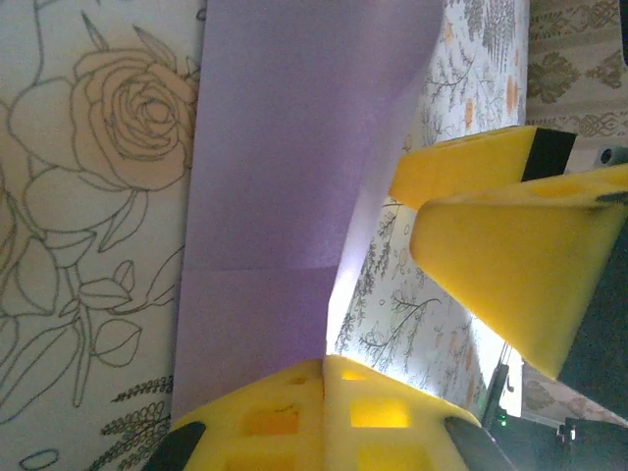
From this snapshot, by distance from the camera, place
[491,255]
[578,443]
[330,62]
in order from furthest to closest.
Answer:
[578,443], [330,62], [491,255]

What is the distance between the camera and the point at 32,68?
57mm

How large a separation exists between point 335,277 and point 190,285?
0.183 ft

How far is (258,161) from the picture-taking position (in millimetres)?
95

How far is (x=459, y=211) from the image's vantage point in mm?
82

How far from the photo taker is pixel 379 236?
0.530ft

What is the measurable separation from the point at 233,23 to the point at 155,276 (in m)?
0.059

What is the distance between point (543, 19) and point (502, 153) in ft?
1.687

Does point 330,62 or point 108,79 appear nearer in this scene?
point 108,79

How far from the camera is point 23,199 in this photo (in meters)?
0.058

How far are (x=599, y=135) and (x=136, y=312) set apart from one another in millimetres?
650

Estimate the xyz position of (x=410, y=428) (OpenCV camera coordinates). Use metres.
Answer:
(0.015, 0.031, 0.060)

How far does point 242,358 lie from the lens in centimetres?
9.5

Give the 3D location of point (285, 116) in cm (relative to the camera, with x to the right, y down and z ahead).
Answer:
(-0.9, -3.2, 10.1)

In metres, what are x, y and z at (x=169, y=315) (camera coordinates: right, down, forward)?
(-0.031, 0.017, 0.080)

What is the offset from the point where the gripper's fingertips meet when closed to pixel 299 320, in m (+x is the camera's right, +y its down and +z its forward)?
(-0.007, -0.010, 0.019)

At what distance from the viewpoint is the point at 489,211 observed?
7.7 cm

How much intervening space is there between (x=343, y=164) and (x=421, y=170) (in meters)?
0.051

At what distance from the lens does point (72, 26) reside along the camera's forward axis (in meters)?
0.061

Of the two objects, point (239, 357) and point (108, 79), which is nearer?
point (108, 79)

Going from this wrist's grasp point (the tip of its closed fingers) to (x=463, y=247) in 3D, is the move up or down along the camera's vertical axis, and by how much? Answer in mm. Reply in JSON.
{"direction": "up", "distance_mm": 32}

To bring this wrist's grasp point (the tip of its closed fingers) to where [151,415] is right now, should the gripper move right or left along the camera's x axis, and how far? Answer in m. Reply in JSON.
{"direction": "left", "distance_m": 0.036}

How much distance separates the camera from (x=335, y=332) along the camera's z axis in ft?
0.440

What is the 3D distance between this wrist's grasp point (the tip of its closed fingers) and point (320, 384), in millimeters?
18

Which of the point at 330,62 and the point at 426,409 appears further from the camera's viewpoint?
the point at 330,62

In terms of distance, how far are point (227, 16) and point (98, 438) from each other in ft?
0.297

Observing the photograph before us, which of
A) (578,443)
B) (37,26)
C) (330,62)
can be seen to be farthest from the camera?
(578,443)
